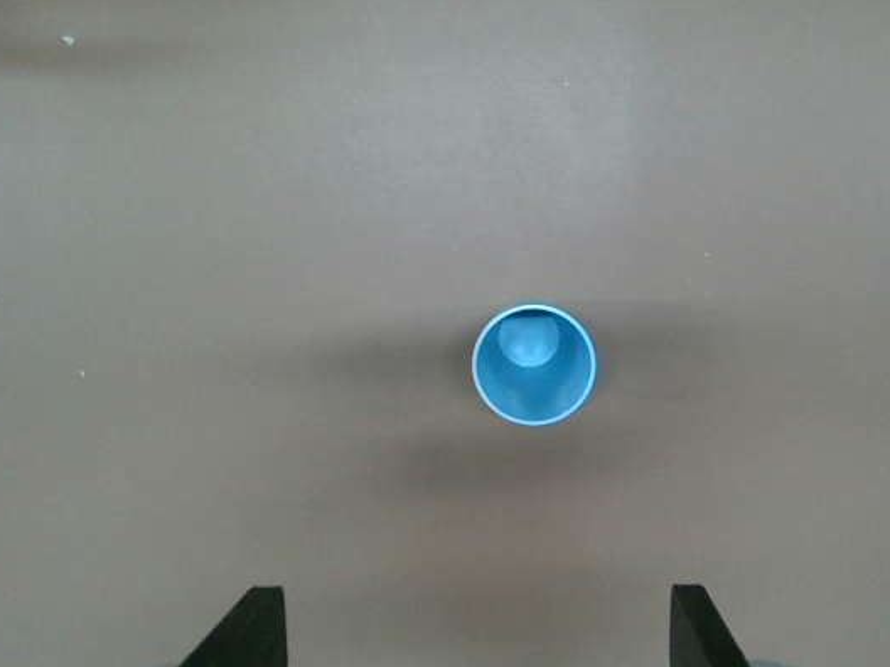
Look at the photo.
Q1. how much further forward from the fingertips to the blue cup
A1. roughly 359 millimeters

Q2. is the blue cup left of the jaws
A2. no

